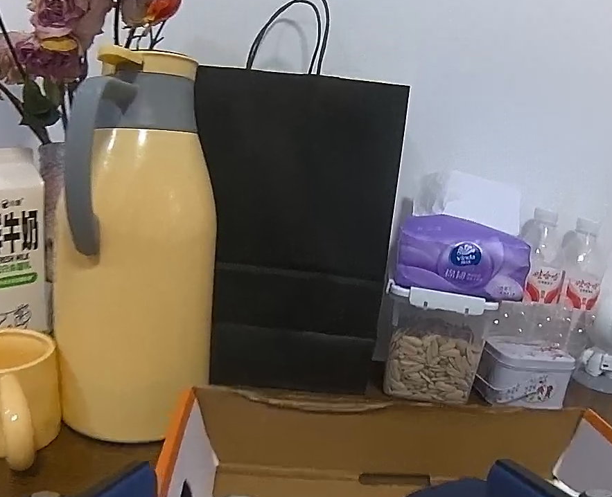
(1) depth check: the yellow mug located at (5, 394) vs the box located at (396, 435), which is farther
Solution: box
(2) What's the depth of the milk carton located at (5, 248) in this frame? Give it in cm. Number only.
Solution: 43.4
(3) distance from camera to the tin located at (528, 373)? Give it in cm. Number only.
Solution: 52.7
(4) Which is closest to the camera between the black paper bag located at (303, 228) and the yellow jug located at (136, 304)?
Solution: yellow jug
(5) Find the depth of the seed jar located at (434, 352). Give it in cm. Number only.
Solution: 51.8
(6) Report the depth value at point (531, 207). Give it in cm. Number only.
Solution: 63.3
